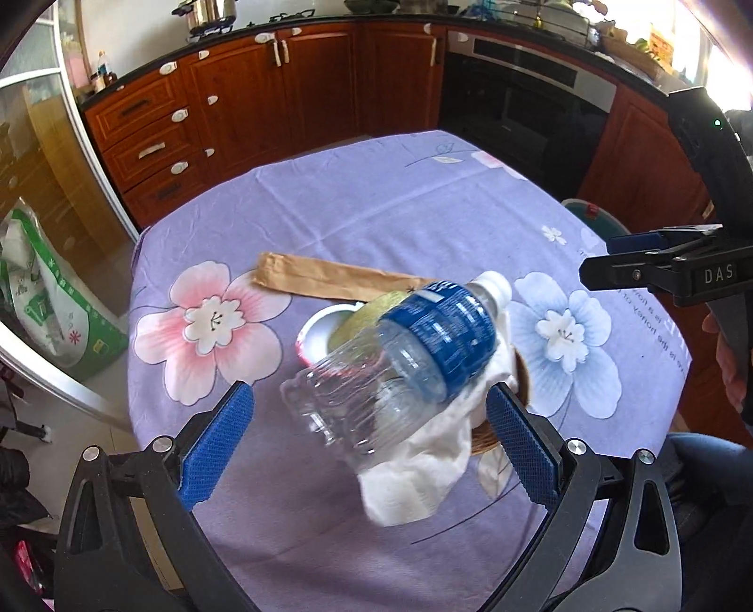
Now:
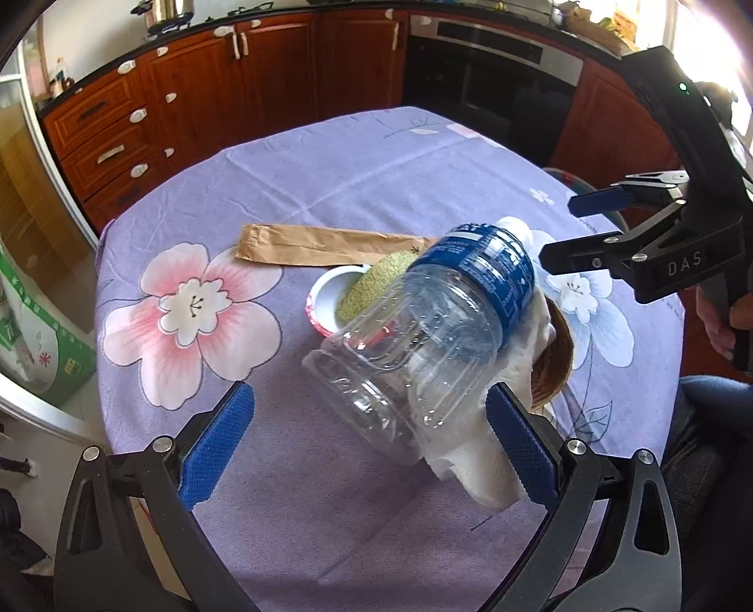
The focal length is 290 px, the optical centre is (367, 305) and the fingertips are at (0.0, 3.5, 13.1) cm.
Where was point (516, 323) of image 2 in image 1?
[466, 378]
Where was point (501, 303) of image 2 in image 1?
[444, 362]
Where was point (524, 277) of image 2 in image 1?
[478, 338]
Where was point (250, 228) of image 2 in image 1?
[267, 256]
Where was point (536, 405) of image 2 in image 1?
[478, 450]
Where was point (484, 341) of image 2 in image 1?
[422, 394]
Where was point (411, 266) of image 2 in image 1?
[380, 318]
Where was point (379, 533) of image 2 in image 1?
[333, 529]
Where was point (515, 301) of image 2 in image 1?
[461, 361]
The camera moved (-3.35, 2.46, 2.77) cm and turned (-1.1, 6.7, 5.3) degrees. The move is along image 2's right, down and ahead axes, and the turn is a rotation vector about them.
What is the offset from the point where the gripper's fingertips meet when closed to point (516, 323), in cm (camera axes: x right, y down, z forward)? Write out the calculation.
Same point in image 1: (466, 378)
Lens distortion: too large to triangulate
Depth ≈ 13.0 cm
Right of the camera ≈ 7.4 cm
Down from the camera ≈ 0.9 cm
From the fingertips = (right, down, depth) − fingertips = (7.4, 0.9, 13.0) − (0.0, 3.5, 13.1) = (7.4, -2.6, -0.1) cm
Between the fingers? no
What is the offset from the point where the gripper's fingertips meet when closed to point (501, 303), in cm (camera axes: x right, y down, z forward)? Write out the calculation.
Same point in image 1: (444, 362)
Lens distortion: small
Without the rotation = (444, 362) rotated by (1.1, -6.7, -5.3) degrees = (413, 349)
Parallax in x = 413 − 501 = -88 px
Pixels from centre = 413 − 367 = 46 px
Depth = (focal length × move right − pixels from centre × move ahead) / parallax = (290 × (-3.35) − 46 × 2.77) / (-88) = (-971.5 − 127.42) / (-88) = -1098.92 / (-88) = 12.5 cm
Right of the camera ≈ 6.3 cm
Down from the camera ≈ -0.1 cm
From the fingertips = (right, down, depth) − fingertips = (6.3, -0.1, 12.5) − (0.0, 3.5, 13.1) = (6.3, -3.6, -0.6) cm
Between the fingers? no
